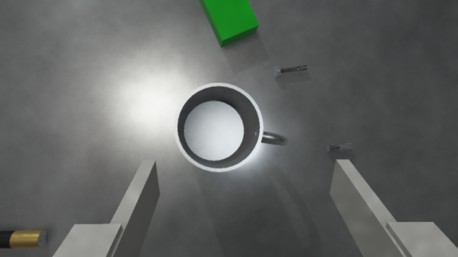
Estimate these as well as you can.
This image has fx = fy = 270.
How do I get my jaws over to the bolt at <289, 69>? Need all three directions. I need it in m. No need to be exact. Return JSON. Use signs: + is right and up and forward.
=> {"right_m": 0.07, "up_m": 0.01, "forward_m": 0.22}
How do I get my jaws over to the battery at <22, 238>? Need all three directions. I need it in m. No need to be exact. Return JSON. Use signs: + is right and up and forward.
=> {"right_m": -0.23, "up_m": -0.15, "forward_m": 0.10}
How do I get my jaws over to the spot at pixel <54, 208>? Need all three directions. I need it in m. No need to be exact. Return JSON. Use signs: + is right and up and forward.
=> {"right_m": -0.21, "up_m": -0.13, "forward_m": 0.13}
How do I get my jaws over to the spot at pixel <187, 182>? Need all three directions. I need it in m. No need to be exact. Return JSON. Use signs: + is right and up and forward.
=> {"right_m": -0.06, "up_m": -0.12, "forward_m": 0.15}
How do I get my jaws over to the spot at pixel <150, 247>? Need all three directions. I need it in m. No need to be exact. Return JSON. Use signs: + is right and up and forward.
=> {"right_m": -0.10, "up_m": -0.18, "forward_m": 0.12}
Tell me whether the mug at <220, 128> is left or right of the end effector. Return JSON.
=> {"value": "left"}
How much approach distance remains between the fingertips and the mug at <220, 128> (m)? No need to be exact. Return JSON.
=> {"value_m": 0.18}
